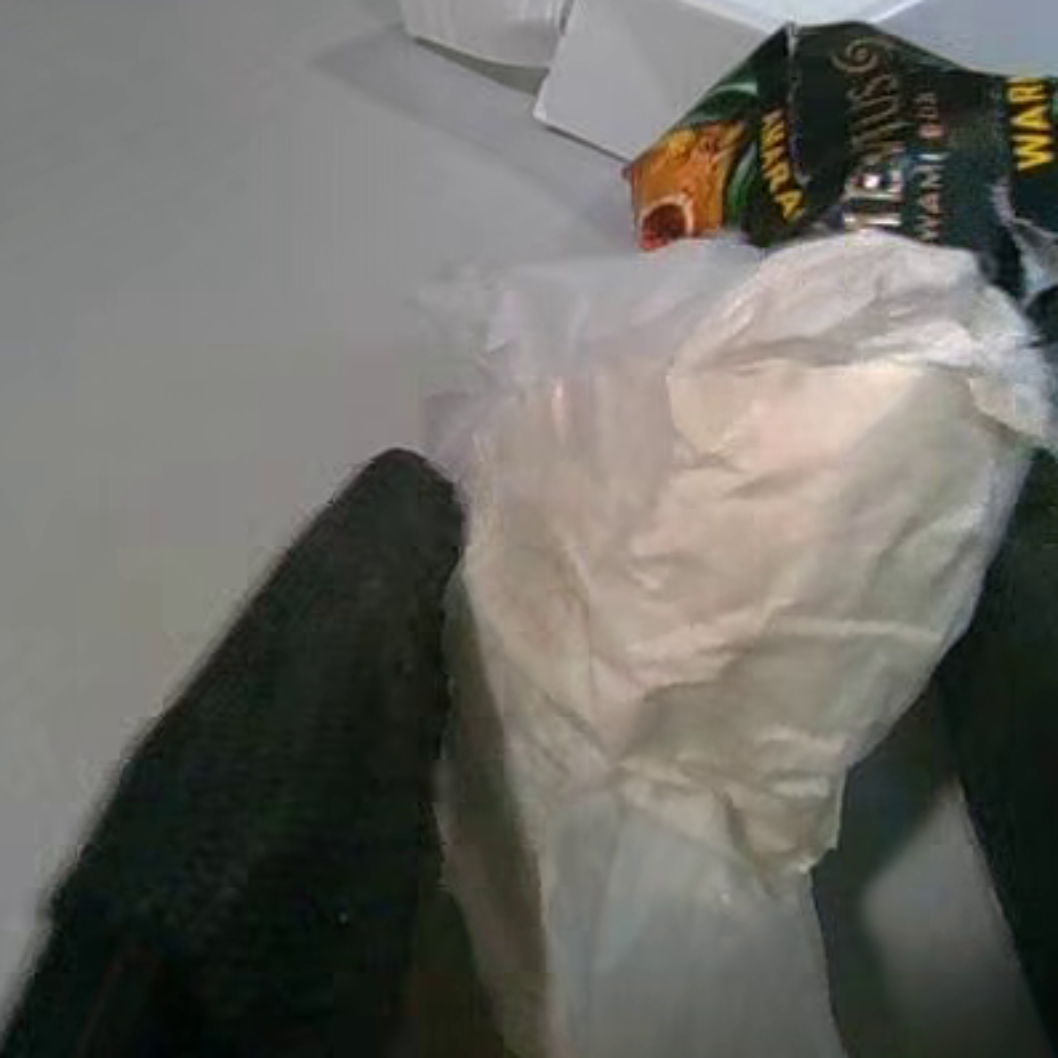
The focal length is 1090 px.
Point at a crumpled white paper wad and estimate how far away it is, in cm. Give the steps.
Location: (728, 449)
Opposite edges: (448, 646), (951, 644)
Size in the image = √((951 - 448)² + (646 - 644)²) = 503 px
Physical size ≈ 3.8 cm
Depth = focal length · physical size / size in the image = 1090 · 3.8 / 503 = 8.2 cm
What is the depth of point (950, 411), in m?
0.073
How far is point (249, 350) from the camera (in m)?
0.172
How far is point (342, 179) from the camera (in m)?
0.218
